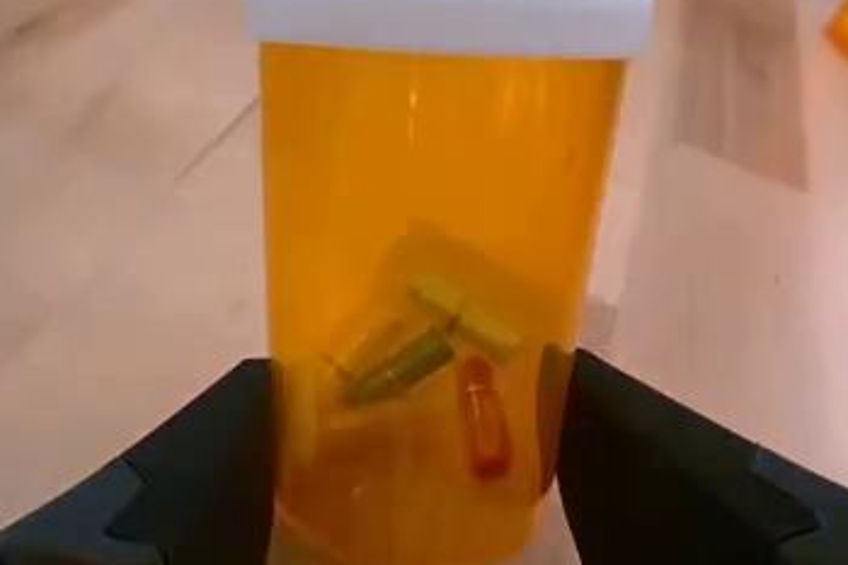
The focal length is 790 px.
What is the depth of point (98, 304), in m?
0.132
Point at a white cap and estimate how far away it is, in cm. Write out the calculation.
Position in the image: (471, 15)
Edges: (247, 4), (649, 24)
Size in pixels = sqrt((649 - 247)**2 + (24 - 4)**2) = 402 px
True size ~ 3.8 cm
Depth = focal length * true size / size in pixels = 790 * 3.8 / 402 = 7.5 cm
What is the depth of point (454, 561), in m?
0.093
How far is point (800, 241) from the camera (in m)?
0.191
